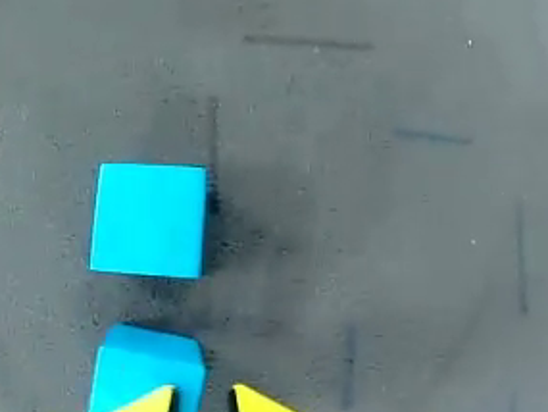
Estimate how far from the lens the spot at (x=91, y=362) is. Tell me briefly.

12.2 cm or so.

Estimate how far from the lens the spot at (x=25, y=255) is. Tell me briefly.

Roughly 12.4 cm.

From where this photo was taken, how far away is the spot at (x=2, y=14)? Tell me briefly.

Around 13.7 cm.

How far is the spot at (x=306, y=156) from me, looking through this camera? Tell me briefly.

14.3 cm or so.

